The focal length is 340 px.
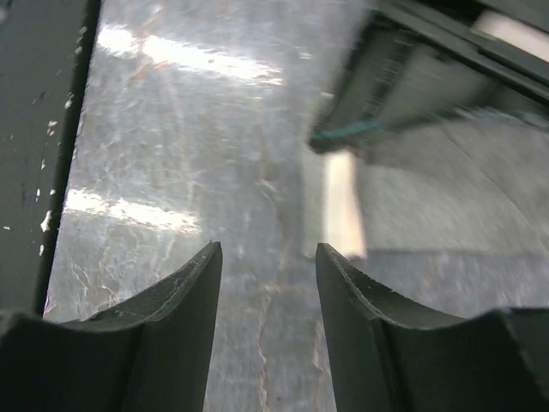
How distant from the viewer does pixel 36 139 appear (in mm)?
198

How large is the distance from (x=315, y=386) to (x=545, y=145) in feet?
0.76

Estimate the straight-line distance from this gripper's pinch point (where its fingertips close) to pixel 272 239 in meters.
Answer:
0.07

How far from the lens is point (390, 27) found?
0.516ft

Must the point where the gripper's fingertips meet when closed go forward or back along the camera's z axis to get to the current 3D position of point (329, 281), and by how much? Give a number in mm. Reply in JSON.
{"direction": "back", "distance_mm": 31}

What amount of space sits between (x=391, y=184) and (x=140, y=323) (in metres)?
0.19

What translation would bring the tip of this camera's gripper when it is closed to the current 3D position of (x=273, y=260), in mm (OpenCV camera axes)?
(2, 14, 70)

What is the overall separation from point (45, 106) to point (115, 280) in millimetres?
112

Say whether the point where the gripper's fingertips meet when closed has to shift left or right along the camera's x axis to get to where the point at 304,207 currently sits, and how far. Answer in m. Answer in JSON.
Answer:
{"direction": "right", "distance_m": 0.022}

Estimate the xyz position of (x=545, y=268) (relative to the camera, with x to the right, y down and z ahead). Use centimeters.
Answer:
(19.5, 4.4, 23.8)

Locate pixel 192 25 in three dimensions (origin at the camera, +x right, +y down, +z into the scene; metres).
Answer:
(-0.049, -0.110, 0.202)

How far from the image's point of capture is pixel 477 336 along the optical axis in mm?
40

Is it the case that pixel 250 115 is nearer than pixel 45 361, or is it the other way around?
pixel 45 361

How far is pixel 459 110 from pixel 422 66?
27 millimetres

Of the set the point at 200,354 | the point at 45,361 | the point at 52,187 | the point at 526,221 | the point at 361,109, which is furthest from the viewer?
the point at 526,221

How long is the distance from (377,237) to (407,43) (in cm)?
11.9

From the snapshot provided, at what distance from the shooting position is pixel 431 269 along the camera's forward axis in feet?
0.76

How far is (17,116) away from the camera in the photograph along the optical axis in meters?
0.20

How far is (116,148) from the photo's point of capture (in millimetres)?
204

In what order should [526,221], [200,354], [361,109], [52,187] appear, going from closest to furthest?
[200,354], [361,109], [52,187], [526,221]

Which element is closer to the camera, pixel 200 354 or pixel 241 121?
pixel 200 354

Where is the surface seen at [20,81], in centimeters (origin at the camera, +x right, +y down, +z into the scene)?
(-14.8, -7.3, 19.4)

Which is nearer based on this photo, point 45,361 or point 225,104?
point 45,361

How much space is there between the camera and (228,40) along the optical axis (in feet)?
0.67

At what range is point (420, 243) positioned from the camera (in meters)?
0.23

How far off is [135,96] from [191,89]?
0.03 meters

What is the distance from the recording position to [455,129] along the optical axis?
0.22 m
